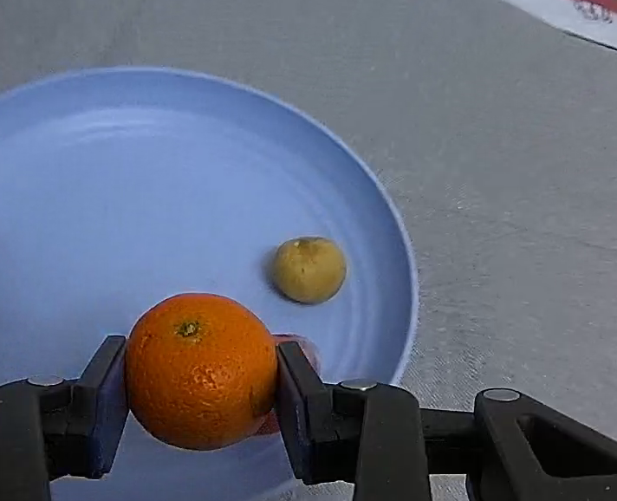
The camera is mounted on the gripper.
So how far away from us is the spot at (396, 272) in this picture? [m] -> It's 0.241 m away.
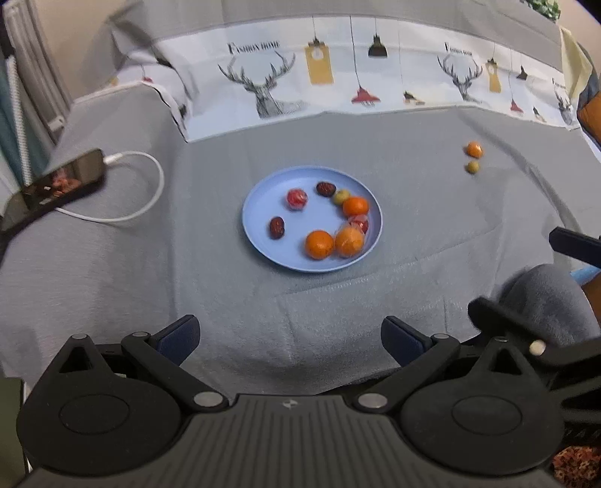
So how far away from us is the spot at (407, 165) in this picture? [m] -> It's 0.478 m away.
